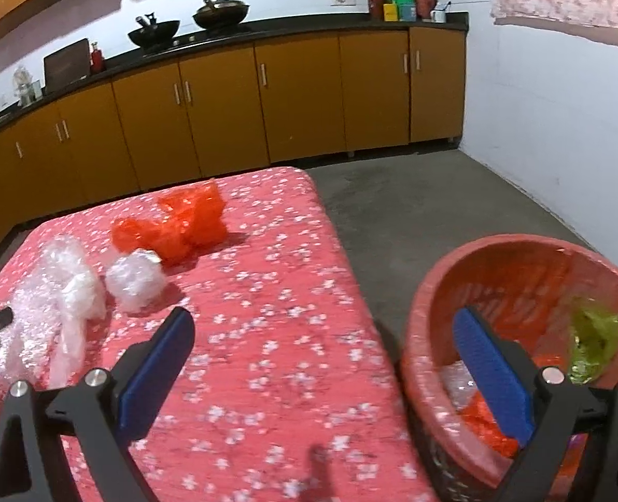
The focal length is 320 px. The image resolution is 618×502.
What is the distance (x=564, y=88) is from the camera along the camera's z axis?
825mm

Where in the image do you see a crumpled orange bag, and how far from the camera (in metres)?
(182,227), 0.311 metres

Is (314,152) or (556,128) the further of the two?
(314,152)

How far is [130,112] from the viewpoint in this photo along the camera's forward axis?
1.32 metres

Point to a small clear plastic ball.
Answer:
(135,281)

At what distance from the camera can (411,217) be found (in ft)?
4.10

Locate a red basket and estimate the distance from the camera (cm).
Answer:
(436, 300), 25.8 cm

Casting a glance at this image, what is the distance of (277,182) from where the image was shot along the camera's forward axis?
450 mm

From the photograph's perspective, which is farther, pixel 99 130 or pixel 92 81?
pixel 99 130

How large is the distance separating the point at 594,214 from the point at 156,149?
6.712 ft

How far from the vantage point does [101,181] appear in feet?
4.91

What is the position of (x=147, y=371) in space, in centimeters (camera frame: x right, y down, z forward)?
(-4.5, 3.4, 7.7)

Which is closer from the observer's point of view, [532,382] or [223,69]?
[532,382]

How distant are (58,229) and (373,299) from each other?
0.83 meters

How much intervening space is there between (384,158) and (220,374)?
1.71m

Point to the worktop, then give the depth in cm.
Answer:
(275,325), 24.7 cm

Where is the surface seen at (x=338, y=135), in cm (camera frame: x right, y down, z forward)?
(15.5, -61.2, 160.3)

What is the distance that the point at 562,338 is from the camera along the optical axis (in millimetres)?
295

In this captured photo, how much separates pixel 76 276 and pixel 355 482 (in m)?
0.29

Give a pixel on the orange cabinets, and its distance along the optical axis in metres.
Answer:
(223, 102), 1.398 metres

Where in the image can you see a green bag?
(591, 336)

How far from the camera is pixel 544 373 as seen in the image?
6.2cm

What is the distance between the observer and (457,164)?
1614 mm
